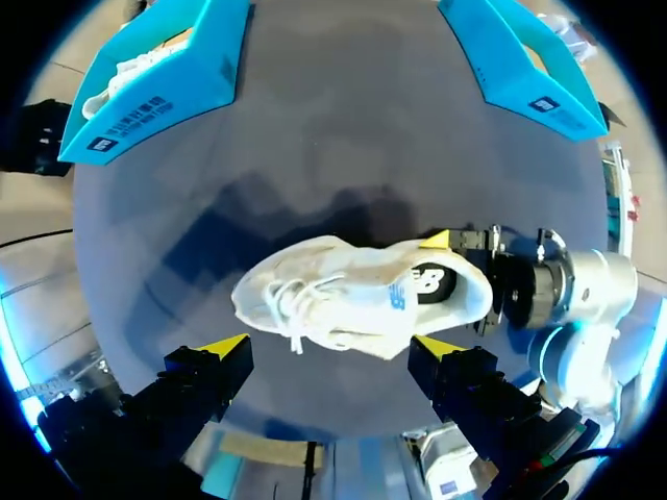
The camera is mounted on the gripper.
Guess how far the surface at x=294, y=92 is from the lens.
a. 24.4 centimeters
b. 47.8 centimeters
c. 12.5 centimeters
a
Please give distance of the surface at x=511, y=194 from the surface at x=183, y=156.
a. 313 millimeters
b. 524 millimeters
b
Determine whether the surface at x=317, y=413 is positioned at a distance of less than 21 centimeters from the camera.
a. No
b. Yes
a
